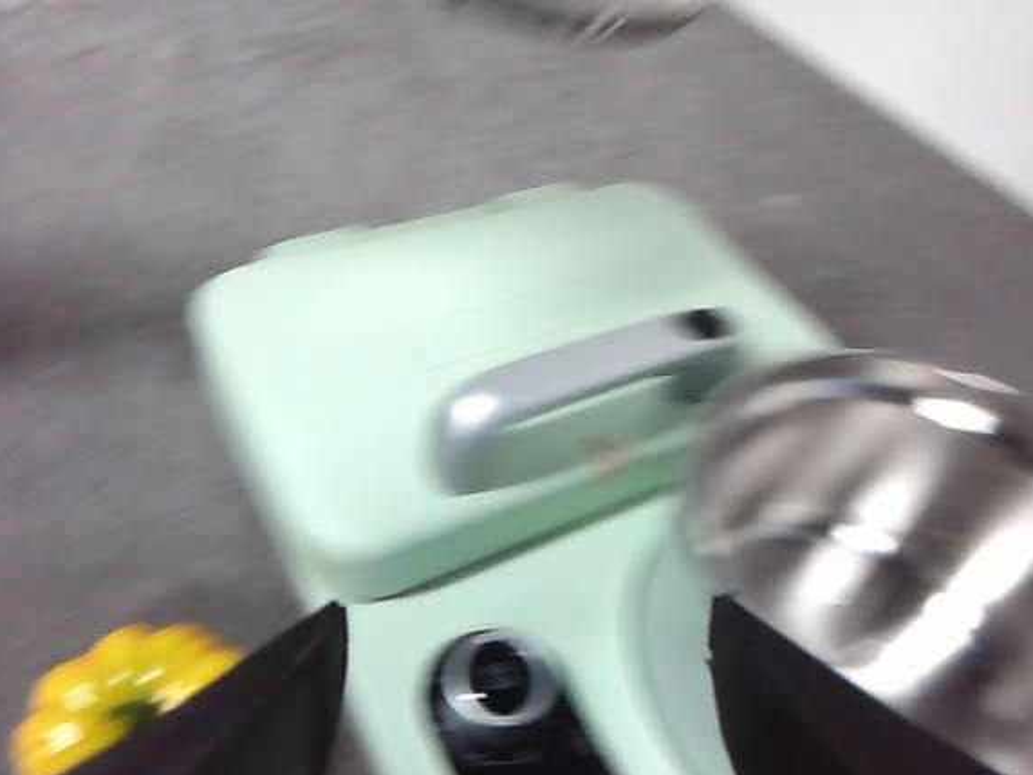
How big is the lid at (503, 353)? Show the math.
True span ~ 25.8 cm
Endpoints: (238, 458), (743, 260)
Span in pixels = sqrt((743 - 238)**2 + (458 - 260)**2) = 542 px
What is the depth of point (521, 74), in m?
0.70
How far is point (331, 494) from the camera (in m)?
0.29
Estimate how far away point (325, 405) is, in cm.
31.7
